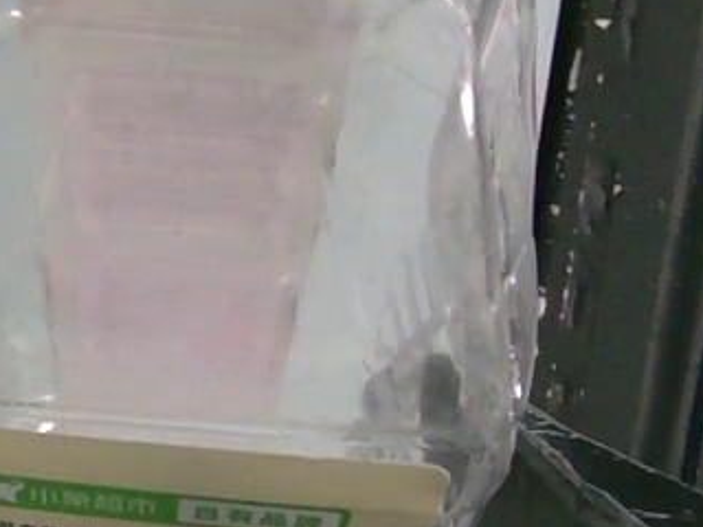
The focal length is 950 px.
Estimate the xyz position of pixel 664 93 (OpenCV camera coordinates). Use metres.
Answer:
(0.101, -0.056, 0.331)

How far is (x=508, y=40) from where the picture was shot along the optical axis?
329mm

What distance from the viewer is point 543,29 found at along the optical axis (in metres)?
0.33

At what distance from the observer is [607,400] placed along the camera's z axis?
33.1 cm

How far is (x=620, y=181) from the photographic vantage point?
0.33 m

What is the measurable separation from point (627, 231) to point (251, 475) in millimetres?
266

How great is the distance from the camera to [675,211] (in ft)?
1.09

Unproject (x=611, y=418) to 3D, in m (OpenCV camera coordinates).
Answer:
(0.084, 0.051, 0.332)

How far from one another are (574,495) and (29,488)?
5.1 cm

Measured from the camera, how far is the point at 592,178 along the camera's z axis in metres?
0.33

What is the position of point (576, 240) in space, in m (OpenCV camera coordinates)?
(0.072, -0.008, 0.329)

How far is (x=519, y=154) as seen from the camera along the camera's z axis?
0.33 metres

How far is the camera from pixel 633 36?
329mm

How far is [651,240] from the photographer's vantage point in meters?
0.33
